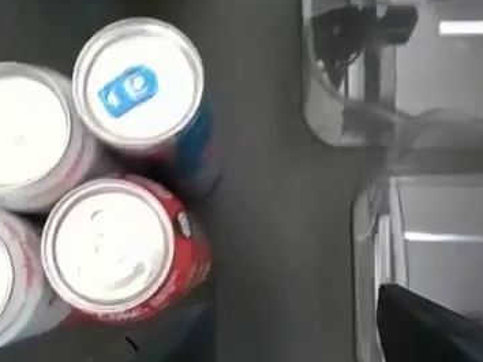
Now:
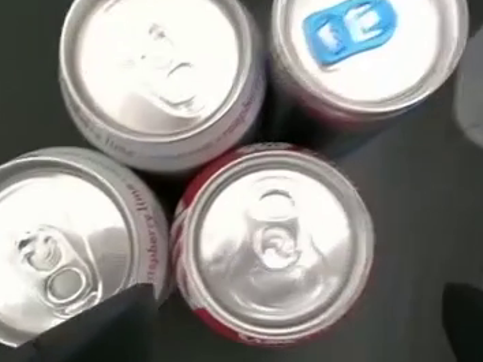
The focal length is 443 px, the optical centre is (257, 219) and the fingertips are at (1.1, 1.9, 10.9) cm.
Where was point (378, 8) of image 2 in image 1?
[142, 73]
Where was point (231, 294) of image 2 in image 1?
[85, 288]
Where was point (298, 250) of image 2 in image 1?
[123, 249]
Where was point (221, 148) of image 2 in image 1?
[68, 185]
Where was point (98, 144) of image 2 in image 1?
out of view
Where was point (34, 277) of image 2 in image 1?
out of view
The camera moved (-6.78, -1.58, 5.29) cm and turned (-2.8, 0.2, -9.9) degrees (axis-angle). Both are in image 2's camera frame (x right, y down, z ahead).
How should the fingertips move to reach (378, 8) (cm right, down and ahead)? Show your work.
In image 1: (142, 73)
Lens distortion: small
Corrected for the turn = (142, 73) rotated by (2.8, -0.2, 9.9) degrees = (167, 30)
Disparity in x = 167 - 378 = -211 px
Pixels from centre = 167 - 257 = -90 px
Depth = (focal length * move right - pixels from centre * move ahead) / disparity = (443 * (-6.78) - (-90) * 5.29) / (-211) = (-3003.54 - (-476.1)) / (-211) = -2527.44 / (-211) = 12.0 cm
Right of the camera = (x - centre x) * depth / focal length = (378 - 257) * 12.0 / 443 = 3.3 cm
Down from the camera = (y - centre y) * depth / focal length = (8 - 219) * 12.0 / 443 = -5.7 cm
Offset = (right, down, depth) - fingertips = (3.3, -5.7, 12.0) - (1.1, 1.9, 10.9) = (2.2, -7.6, 1.1) cm
Between the fingers? no
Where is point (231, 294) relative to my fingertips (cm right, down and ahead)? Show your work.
In image 1: (85, 288)
Lens distortion: small
Corrected for the turn = (85, 288) rotated by (2.8, -0.2, 9.9) degrees = (77, 236)
Disparity in x = 77 - 231 = -154 px
Pixels from centre = 77 - 257 = -180 px
Depth = (focal length * move right - pixels from centre * move ahead) / disparity = (443 * (-6.78) - (-180) * 5.29) / (-154) = (-3003.54 - (-952.2)) / (-154) = -2051.34 / (-154) = 13.3 cm
Right of the camera = (x - centre x) * depth / focal length = (231 - 257) * 13.3 / 443 = -0.8 cm
Down from the camera = (y - centre y) * depth / focal length = (294 - 219) * 13.3 / 443 = 2.3 cm
Offset = (right, down, depth) - fingertips = (-0.8, 2.3, 13.3) - (1.1, 1.9, 10.9) = (-1.9, 0.4, 2.4) cm
Between the fingers? no
